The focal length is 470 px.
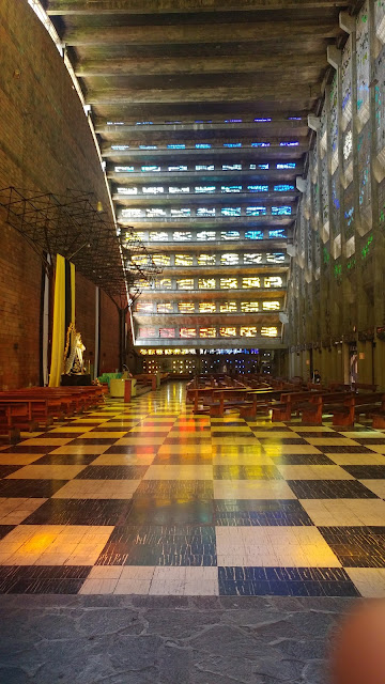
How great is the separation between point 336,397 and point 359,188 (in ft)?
34.4

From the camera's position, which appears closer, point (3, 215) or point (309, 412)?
point (309, 412)

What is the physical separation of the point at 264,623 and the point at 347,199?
19.6m

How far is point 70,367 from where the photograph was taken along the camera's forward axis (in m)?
15.6

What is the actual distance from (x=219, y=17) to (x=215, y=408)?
17071 millimetres

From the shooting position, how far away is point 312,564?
3.03m

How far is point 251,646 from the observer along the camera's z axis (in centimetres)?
215

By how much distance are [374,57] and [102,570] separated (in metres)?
17.7

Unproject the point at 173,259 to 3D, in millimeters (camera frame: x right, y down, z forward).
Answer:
(-1426, -6314, 36094)

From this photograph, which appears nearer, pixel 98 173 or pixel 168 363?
pixel 98 173

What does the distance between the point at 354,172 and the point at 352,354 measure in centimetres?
736

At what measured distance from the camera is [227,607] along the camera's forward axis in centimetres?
250

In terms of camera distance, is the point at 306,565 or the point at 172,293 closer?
the point at 306,565

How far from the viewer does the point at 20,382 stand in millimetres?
14016

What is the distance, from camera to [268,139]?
29.6 metres

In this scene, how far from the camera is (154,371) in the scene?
3822 centimetres

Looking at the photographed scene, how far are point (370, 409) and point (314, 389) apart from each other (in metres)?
4.59

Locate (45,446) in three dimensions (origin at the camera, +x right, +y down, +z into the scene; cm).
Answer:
(-233, 165, 752)

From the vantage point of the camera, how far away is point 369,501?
440 centimetres

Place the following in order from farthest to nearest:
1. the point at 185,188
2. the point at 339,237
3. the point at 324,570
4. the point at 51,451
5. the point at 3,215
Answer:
the point at 185,188
the point at 339,237
the point at 3,215
the point at 51,451
the point at 324,570

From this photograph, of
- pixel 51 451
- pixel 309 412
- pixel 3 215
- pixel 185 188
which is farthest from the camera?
pixel 185 188

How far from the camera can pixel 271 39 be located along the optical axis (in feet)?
66.1

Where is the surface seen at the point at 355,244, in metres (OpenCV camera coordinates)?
(6.18, -3.71, 17.95)
